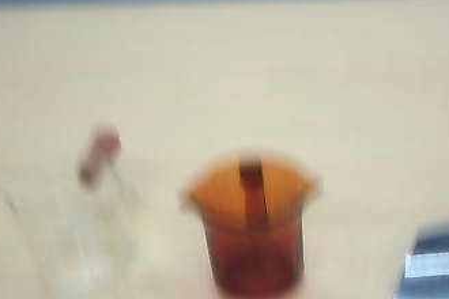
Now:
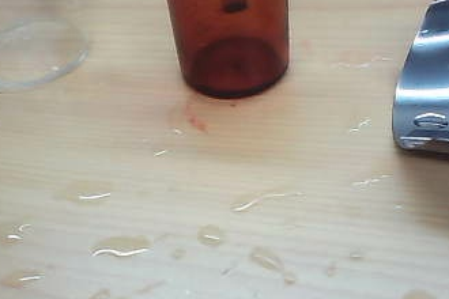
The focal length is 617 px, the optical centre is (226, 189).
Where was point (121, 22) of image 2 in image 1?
[162, 229]
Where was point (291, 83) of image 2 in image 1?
[305, 290]
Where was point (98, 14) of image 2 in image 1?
[143, 222]
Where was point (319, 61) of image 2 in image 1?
[328, 271]
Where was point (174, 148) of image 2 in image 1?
out of view
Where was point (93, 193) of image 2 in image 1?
out of view
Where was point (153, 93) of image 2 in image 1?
[189, 295]
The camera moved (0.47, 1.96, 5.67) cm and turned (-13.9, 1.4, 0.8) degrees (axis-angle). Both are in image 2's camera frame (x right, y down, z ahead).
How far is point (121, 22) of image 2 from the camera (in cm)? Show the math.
In image 1: (162, 229)
Lens distortion: small
Corrected for the turn = (162, 229) rotated by (13.9, -1.4, -0.8) degrees = (145, 79)
Parallax in y = 79 - 22 = 57 px
Pixels from centre = 79 - 189 = -110 px
Depth = (focal length * move down - pixels from centre * move ahead) / parallax = (617 * 1.96 - (-110) * 5.67) / 57 = (1209.32 - (-623.7)) / 57 = 1833.02 / 57 = 32.2 cm
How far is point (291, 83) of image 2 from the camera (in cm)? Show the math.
In image 1: (305, 290)
Lens distortion: small
Corrected for the turn = (305, 290) rotated by (13.9, -1.4, -0.8) degrees = (289, 138)
Parallax in y = 138 - 83 = 55 px
Pixels from centre = 138 - 189 = -51 px
Depth = (focal length * move down - pixels from centre * move ahead) / parallax = (617 * 1.96 - (-51) * 5.67) / 55 = (1209.32 - (-289.17)) / 55 = 1498.49 / 55 = 27.2 cm
